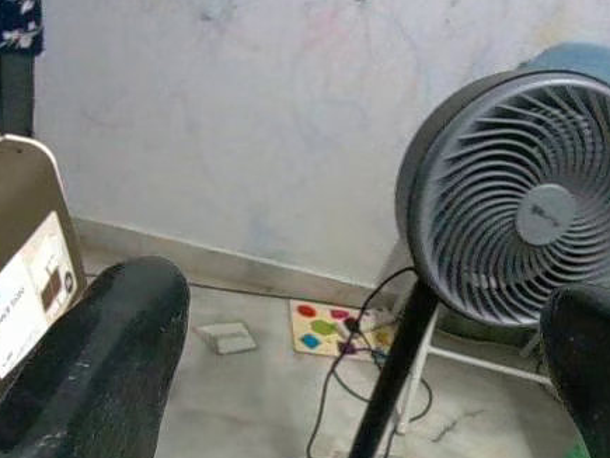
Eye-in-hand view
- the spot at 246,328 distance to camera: 1299 mm
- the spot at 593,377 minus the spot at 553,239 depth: -462 mm
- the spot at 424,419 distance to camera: 1177 mm
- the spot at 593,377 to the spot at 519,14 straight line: 1270 mm
